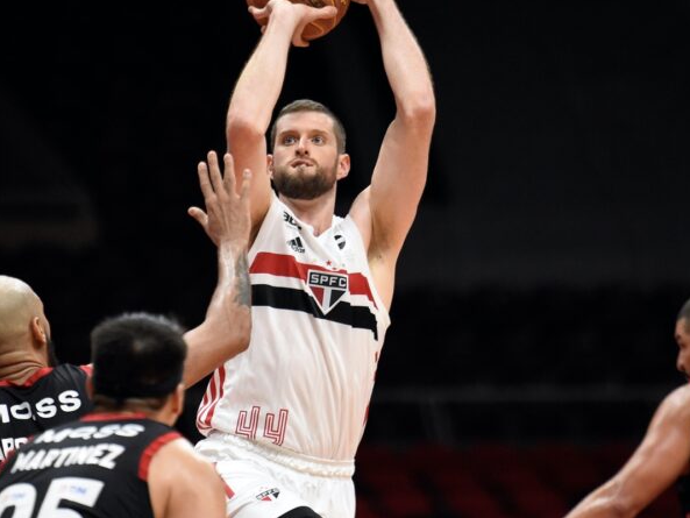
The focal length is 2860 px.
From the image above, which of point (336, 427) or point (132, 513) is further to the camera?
point (336, 427)

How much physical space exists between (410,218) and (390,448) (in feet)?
55.7

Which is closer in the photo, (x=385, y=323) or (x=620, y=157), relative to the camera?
(x=385, y=323)

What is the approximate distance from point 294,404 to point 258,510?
2.13 feet

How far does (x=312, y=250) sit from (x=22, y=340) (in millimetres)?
1239

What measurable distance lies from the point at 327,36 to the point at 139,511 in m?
35.4

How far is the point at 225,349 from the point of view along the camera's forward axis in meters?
9.23

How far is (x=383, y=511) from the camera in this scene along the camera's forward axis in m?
24.0

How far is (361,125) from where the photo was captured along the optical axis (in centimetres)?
3943

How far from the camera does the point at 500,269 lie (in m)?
37.2

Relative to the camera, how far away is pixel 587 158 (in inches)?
1559

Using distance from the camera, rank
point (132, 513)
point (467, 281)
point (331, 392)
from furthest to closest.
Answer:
point (467, 281) → point (331, 392) → point (132, 513)

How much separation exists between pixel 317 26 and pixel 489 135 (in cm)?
2958

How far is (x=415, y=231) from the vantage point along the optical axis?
122 feet

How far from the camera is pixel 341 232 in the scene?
36.2 ft

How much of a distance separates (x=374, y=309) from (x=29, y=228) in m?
25.0

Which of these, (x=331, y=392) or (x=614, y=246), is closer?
(x=331, y=392)

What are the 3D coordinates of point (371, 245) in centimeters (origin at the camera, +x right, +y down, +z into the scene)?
(11, -6, 1138)

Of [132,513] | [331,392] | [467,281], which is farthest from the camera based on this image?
[467,281]

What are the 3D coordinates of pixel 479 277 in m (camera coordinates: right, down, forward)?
(1.74, 0.24, 36.92)

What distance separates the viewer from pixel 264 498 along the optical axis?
989 centimetres

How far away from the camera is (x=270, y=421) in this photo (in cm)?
1032

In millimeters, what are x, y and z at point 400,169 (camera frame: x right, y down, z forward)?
(219, -351, 11226)
